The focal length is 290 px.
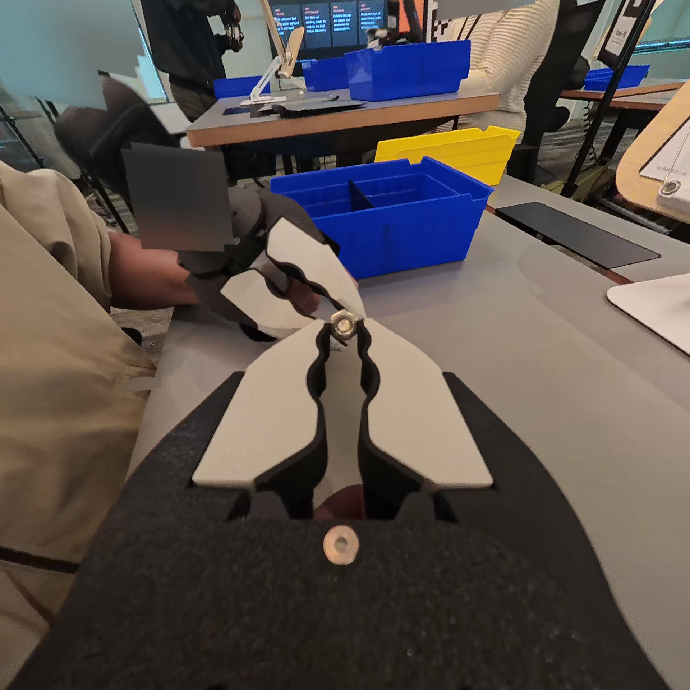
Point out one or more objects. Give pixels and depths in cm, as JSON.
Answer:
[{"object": "blue divided bin", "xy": [392, 239], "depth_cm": 39.1}, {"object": "black mat", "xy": [575, 235], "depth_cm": 48.3}, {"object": "yellow bin", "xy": [448, 153], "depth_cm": 59.4}]

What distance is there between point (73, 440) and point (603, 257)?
681 millimetres

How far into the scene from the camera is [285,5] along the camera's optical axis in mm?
2675

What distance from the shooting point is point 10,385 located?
0.23 meters

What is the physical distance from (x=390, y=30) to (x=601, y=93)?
1.65m

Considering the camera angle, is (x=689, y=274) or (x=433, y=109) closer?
(x=689, y=274)

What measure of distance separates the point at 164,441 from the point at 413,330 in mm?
303

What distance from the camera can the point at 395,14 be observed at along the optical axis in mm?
1463

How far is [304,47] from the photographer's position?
2860 millimetres

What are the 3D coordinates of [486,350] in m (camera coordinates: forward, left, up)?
(0.312, -0.153, -0.006)

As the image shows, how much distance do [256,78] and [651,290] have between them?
1893 millimetres

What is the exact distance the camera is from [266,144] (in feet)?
2.24

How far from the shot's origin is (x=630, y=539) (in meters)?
0.18

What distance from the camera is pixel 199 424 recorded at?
0.08 metres

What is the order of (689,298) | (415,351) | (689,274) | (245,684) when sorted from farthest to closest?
1. (689,274)
2. (689,298)
3. (415,351)
4. (245,684)

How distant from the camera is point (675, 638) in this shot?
0.15m

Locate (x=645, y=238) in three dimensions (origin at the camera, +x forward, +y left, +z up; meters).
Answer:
(0.462, -0.480, 0.170)

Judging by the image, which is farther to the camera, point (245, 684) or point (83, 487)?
point (83, 487)
